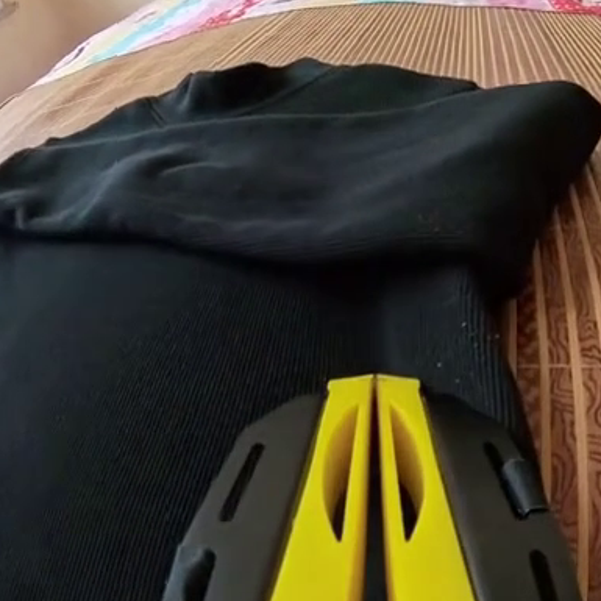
Q: Give the 3D distance separating the spot at pixel x=170, y=169 and the spot at pixel x=75, y=147. Round it.
A: 15 cm
Q: Judging from the image, how far is the spot at pixel x=188, y=476 from the spot at pixel x=564, y=459? Round it.
A: 13 cm
Q: Find the real distance, not the image one, between the spot at pixel x=568, y=117 and the spot at pixel x=33, y=247. Round it.
A: 35 cm
Q: From where the camera is, is the spot at pixel x=170, y=169 the more distant one compared to the spot at pixel x=564, y=459?
A: yes
Q: Is the spot at pixel x=75, y=147 or is the spot at pixel x=116, y=348 the farther one from the camera?
A: the spot at pixel x=75, y=147
Q: Find the depth of the spot at pixel x=33, y=247. Round it.
A: 29 cm
